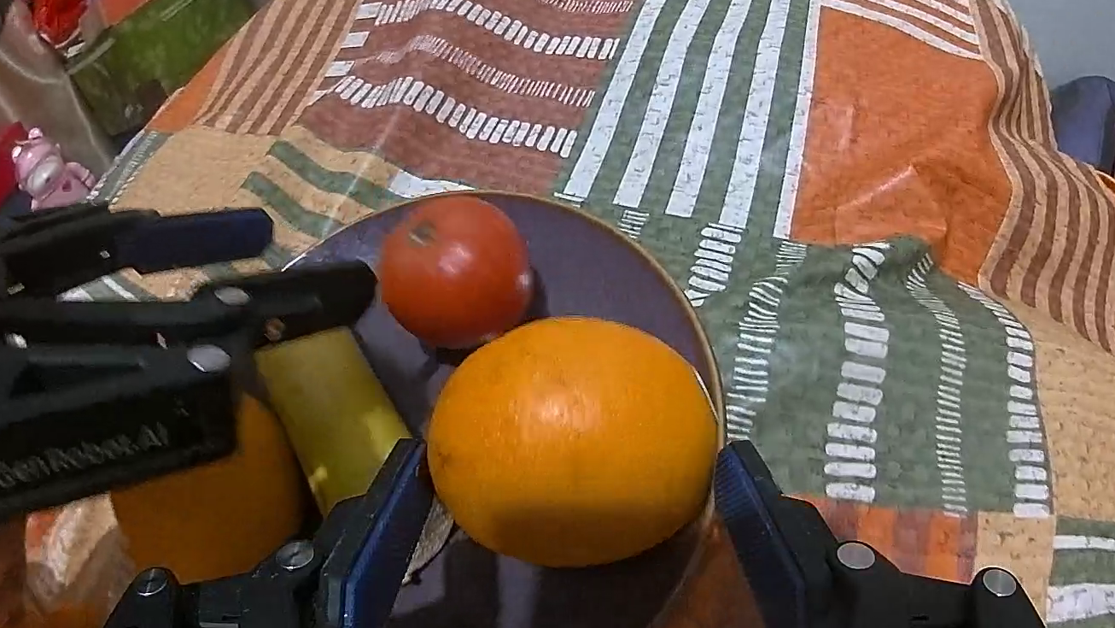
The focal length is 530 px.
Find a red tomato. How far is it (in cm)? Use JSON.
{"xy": [455, 269], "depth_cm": 15.0}
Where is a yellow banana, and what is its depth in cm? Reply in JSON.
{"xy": [331, 406], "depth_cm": 14.0}
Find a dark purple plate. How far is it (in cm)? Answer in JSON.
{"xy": [630, 269], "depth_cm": 16.8}
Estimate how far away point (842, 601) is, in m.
0.063
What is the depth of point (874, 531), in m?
0.124
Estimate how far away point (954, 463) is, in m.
0.131
